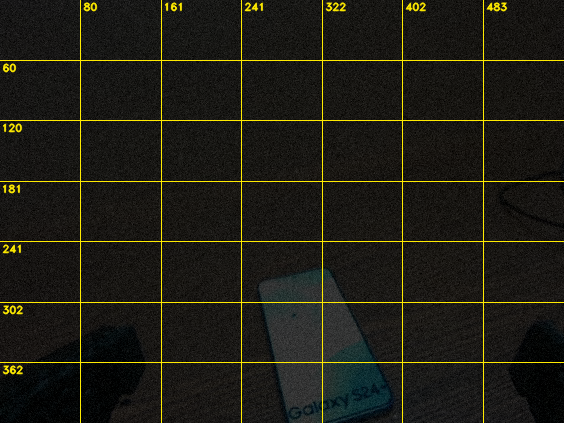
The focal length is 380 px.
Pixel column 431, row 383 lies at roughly 27 centimeters from the camera.
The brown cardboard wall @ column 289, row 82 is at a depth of 60 centimeters.
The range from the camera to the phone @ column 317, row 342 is 30 centimeters.
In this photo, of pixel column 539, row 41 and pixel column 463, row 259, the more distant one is pixel column 539, row 41.
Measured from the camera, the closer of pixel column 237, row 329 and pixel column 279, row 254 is pixel column 237, row 329.
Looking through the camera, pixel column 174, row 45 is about 54 centimeters away.
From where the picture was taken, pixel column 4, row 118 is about 52 centimeters away.
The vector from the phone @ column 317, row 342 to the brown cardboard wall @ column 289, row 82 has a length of 43 centimeters.
